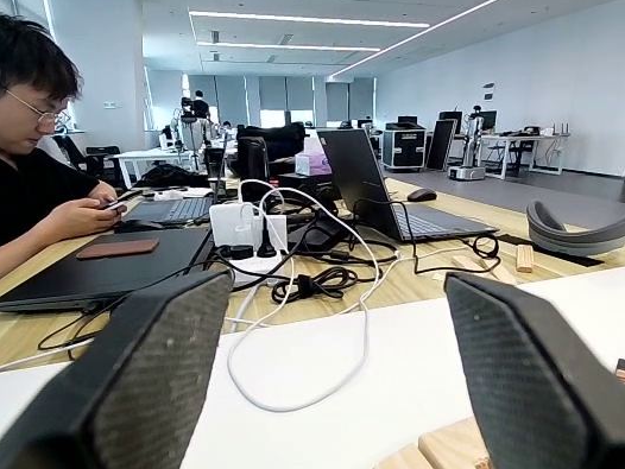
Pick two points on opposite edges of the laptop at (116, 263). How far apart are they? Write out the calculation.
True span: about 36.8 cm
Edge pixels: (8, 311), (196, 229)
Apparent span = sqrt((196 - 8)^2 + (311 - 229)^2) = 205 px
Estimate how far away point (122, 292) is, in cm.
49.3
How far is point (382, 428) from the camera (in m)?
0.281
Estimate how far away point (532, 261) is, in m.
0.621
